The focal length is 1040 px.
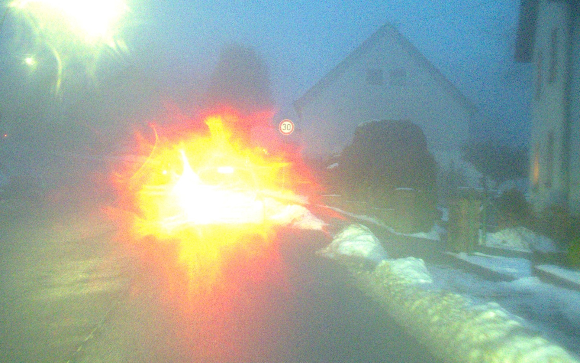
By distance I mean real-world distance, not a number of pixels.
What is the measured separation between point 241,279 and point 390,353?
5.34m

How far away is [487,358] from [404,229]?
602 inches

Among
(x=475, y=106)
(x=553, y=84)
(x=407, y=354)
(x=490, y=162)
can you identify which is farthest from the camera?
(x=475, y=106)

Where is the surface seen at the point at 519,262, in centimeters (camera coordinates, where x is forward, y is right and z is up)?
(1712, 382, -138)

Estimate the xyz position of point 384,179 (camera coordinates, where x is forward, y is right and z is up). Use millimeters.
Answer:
(24839, 2318, -39)

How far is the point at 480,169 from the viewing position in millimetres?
49947

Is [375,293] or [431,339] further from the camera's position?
[375,293]

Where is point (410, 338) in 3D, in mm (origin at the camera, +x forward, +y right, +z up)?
(9419, 1113, -1454)

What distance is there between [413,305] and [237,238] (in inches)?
386

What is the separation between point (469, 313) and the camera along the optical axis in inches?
362

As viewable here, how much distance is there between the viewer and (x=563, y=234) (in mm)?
17805

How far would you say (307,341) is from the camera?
905 centimetres

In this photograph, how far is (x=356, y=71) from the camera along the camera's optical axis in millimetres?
56202

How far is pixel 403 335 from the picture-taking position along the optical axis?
31.5ft

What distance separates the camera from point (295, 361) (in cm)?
812

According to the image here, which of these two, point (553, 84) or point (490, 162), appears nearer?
point (553, 84)

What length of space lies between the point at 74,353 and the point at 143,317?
1926 millimetres

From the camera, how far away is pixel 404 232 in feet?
74.4

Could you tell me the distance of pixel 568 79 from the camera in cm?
2539

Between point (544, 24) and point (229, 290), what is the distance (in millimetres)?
22208

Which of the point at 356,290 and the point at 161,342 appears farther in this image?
the point at 356,290

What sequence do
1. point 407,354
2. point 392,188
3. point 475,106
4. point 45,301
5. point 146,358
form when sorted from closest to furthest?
point 146,358 → point 407,354 → point 45,301 → point 392,188 → point 475,106

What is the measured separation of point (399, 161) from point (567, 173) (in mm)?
4323
